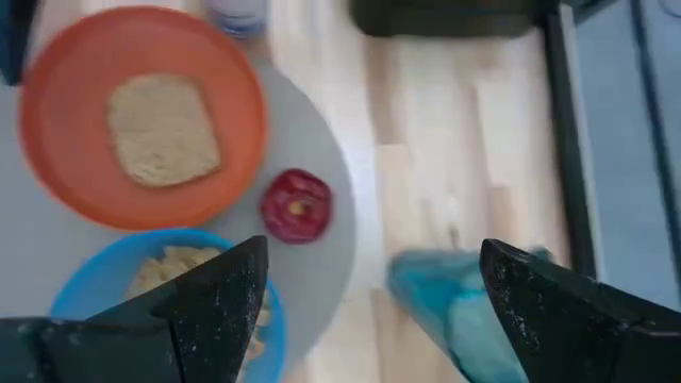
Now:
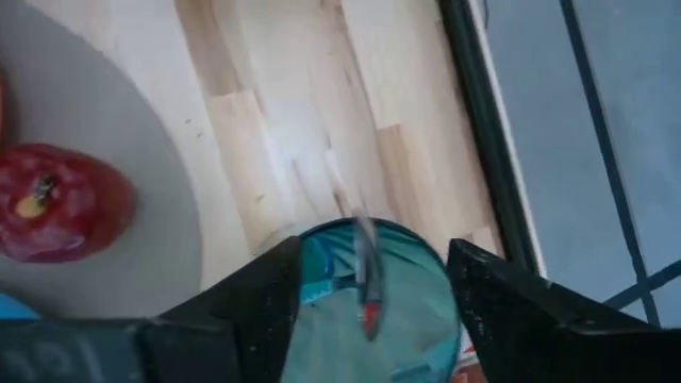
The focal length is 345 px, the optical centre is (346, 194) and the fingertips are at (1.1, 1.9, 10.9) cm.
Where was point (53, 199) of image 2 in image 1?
[310, 207]
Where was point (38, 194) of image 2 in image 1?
[304, 203]
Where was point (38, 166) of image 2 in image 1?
[304, 185]
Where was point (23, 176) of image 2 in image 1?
[297, 190]
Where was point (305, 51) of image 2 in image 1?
[447, 121]
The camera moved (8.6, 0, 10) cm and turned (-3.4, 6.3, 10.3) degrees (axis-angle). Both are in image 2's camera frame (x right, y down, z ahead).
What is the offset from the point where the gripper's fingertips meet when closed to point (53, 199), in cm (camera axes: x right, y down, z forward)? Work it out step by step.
In image 1: (310, 207)
Lens distortion: small
With the camera's turn undone = (310, 207) rotated by (3.4, -6.3, -10.3) degrees = (272, 196)
Shift in x = 272 - 53 = 219 px
Pixels from centre = 272 - 346 = -74 px
Depth = (focal length * move right - pixels from centre * move ahead) / shift = (345 * 8.6 - (-74) * 10) / 219 = (2967 - (-740)) / 219 = 3707 / 219 = 16.9 cm
Right of the camera: about -14.5 cm
Down from the camera: about 0.3 cm
Offset = (right, down, depth) - fingertips = (-14.5, 0.3, 16.9) - (1.1, 1.9, 10.9) = (-15.6, -1.6, 6.0) cm
Between the fingers? no
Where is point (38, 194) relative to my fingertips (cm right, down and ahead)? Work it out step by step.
In image 1: (304, 203)
Lens distortion: small
With the camera's turn undone = (304, 203) rotated by (3.4, -6.3, -10.3) degrees = (266, 194)
Shift in x = 266 - 38 = 228 px
Pixels from centre = 266 - 346 = -80 px
Depth = (focal length * move right - pixels from centre * move ahead) / shift = (345 * 8.6 - (-80) * 10) / 228 = (2967 - (-800)) / 228 = 3767 / 228 = 16.5 cm
Right of the camera: about -14.9 cm
Down from the camera: about 0.0 cm
Offset = (right, down, depth) - fingertips = (-14.9, 0.0, 16.5) - (1.1, 1.9, 10.9) = (-16.0, -1.9, 5.6) cm
Between the fingers? no
